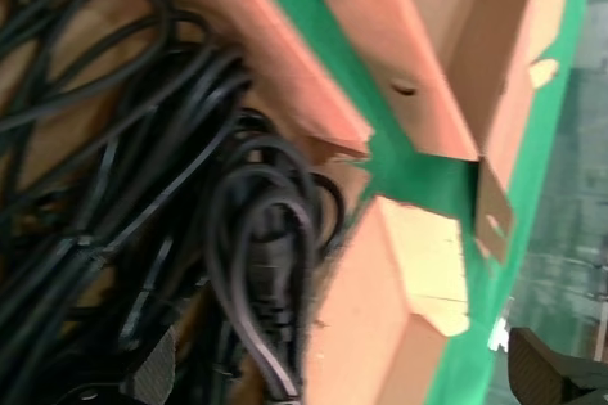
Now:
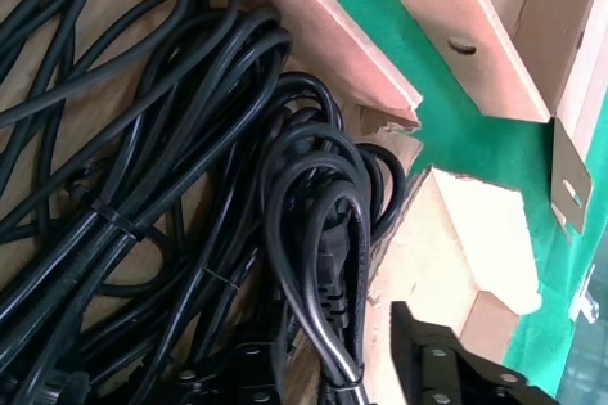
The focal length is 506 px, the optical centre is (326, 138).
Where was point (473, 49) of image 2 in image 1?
[413, 91]
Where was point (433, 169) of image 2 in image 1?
[379, 197]
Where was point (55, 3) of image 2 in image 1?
[36, 25]
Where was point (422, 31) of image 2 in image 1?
[367, 72]
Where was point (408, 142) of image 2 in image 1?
[355, 172]
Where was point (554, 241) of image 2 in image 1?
[478, 273]
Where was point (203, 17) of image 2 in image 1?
[176, 47]
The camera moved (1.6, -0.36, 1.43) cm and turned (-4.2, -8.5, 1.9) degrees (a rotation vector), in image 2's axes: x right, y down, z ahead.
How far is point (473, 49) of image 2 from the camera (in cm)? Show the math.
Match in image 1: (413, 91)
Lens distortion: small
Without the rotation = (413, 91) rotated by (4.2, 8.5, -1.9) degrees = (492, 46)
Parallax in x = 492 - 473 = 19 px
Pixels from centre = 492 - 326 = 166 px
Depth = (focal length * move right - pixels from centre * move ahead) / parallax = (506 * 1.6 - 166 * 1.43) / 19 = (809.6 - 237.38) / 19 = 572.22 / 19 = 30.1 cm
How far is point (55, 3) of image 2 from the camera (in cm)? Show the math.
Match in image 1: (36, 25)
Lens distortion: small
Without the rotation = (36, 25) rotated by (4.2, 8.5, -1.9) degrees = (121, 3)
Parallax in x = 121 - 55 = 66 px
Pixels from centre = 121 - 326 = -205 px
Depth = (focal length * move right - pixels from centre * move ahead) / parallax = (506 * 1.6 - (-205) * 1.43) / 66 = (809.6 - (-293.15)) / 66 = 1102.75 / 66 = 16.7 cm
